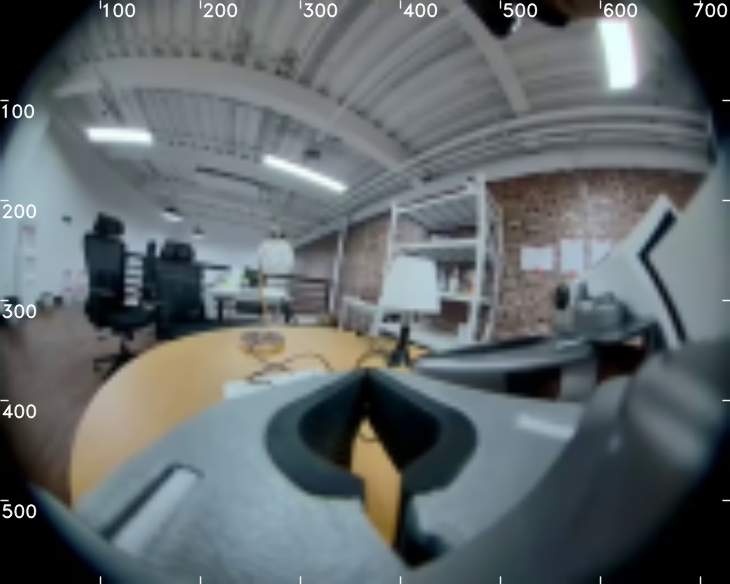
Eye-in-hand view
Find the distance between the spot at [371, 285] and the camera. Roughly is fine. 304 cm
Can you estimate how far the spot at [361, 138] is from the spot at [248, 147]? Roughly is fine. 205 cm
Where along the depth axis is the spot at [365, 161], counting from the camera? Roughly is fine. 243 cm
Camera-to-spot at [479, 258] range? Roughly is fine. 109 cm
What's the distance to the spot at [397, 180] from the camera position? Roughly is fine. 225 cm
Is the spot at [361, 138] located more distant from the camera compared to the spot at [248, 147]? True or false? false
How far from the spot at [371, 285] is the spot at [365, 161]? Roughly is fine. 211 cm
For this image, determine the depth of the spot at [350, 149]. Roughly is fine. 221 cm
